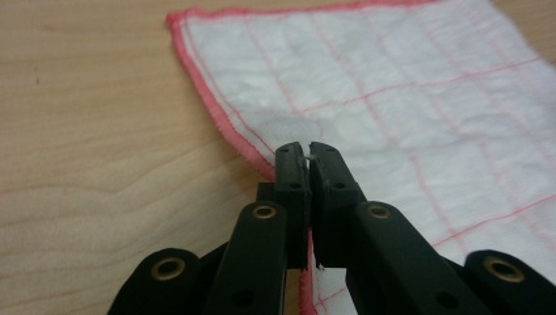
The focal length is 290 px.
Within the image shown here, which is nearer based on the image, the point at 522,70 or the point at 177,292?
the point at 177,292

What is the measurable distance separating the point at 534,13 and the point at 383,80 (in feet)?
0.684

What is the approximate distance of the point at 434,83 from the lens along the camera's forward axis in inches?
7.55

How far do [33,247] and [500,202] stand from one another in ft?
0.711

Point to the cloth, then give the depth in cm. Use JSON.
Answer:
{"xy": [407, 85], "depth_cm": 18.5}

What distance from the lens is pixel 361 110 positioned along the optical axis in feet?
0.551

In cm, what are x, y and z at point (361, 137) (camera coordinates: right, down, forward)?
(4.6, -1.1, 15.8)

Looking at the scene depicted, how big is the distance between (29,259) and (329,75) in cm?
16.9

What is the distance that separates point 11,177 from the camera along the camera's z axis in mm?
116

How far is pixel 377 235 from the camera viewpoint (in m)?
0.063

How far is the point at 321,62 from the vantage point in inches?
7.18

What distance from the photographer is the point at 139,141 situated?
0.440 ft

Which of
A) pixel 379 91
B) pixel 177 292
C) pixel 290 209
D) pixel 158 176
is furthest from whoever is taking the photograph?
pixel 379 91

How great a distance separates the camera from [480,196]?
6.00 inches

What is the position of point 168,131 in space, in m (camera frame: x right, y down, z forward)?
(-0.054, -0.013, 0.139)

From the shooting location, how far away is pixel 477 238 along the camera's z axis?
13.9cm

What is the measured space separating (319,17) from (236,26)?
0.062 meters

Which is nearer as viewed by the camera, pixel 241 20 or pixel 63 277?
pixel 63 277
